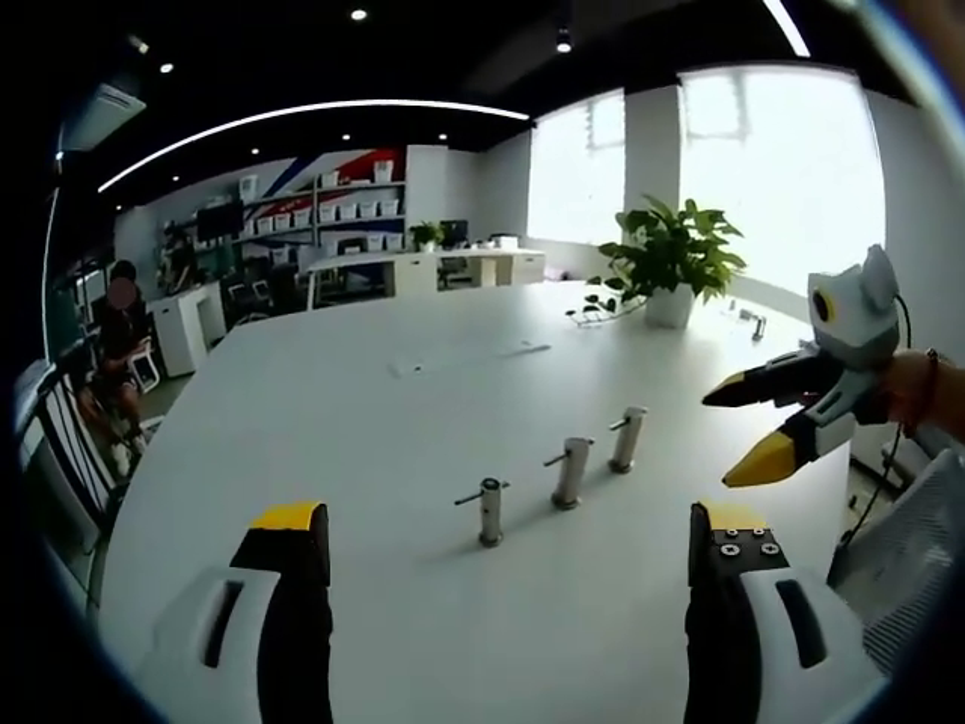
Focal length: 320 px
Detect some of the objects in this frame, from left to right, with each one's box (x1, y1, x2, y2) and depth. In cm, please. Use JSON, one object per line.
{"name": "white desk", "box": [100, 282, 847, 724], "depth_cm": 43.2}
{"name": "white desk", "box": [306, 249, 546, 311], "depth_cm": 273.9}
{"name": "white storage bin", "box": [318, 202, 336, 222], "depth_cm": 394.6}
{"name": "white storage bin", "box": [339, 202, 359, 220], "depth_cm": 413.9}
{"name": "white storage bin", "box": [366, 234, 384, 252], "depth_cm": 455.5}
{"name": "white storage bin", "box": [374, 160, 394, 184], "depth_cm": 421.8}
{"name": "white storage bin", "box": [380, 199, 400, 216], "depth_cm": 449.0}
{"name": "white storage bin", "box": [384, 234, 404, 252], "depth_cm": 469.4}
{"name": "green potted plant", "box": [409, 222, 443, 253], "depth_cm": 314.5}
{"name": "black computer monitor", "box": [440, 220, 469, 247], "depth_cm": 361.7}
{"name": "green potted plant", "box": [584, 196, 746, 329], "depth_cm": 69.4}

